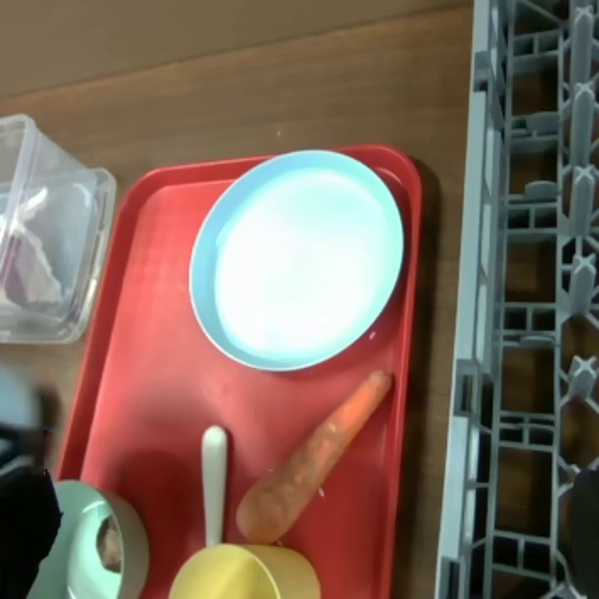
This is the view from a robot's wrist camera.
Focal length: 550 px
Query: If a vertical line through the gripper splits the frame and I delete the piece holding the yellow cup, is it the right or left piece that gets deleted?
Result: left
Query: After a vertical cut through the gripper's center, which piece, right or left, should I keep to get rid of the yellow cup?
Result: right
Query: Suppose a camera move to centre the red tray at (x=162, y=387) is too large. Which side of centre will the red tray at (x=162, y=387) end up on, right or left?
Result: right
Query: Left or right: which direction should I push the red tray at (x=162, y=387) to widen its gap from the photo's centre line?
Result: left
